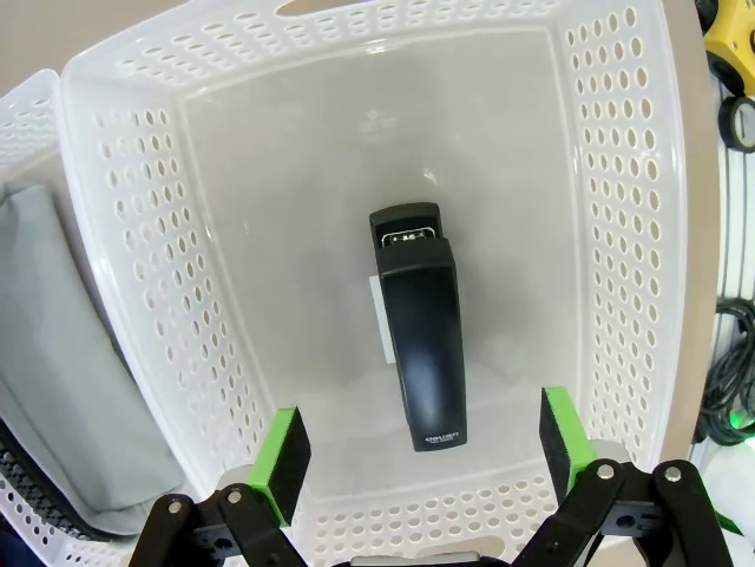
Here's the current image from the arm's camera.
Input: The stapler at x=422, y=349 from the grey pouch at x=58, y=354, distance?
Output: 7.4 in.
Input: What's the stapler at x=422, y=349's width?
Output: 1.1 in.
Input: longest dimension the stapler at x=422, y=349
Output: 4.7 in.
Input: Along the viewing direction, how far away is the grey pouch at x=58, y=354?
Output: 7.1 in.
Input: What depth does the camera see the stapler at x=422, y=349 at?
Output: 6.5 in.
